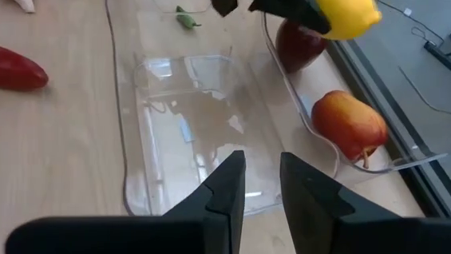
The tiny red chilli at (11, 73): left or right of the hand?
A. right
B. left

B

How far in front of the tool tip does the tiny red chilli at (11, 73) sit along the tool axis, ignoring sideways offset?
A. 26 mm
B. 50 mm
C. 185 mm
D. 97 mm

C

